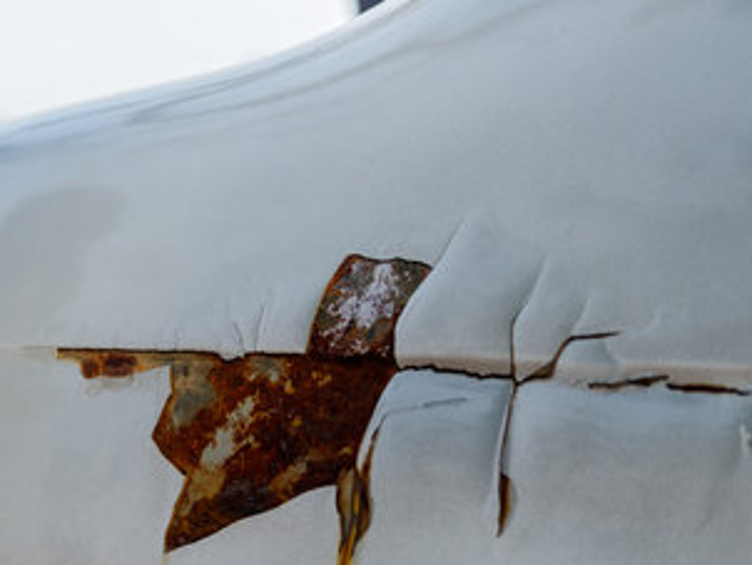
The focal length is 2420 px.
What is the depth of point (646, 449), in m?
1.519
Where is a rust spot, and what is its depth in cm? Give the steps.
Position in the image: (272, 401)
Edge pixels: (165, 533), (429, 270)
Size in pixels = √((429 − 165)² + (533 − 270)²) = 373 px
Actual size ≈ 25.9 cm
Distance from the camera = focal length × actual size / size in pixels = 2420 × 25.9 / 373 = 168.0 cm
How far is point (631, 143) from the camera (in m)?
1.596
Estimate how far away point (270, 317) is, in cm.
170.0
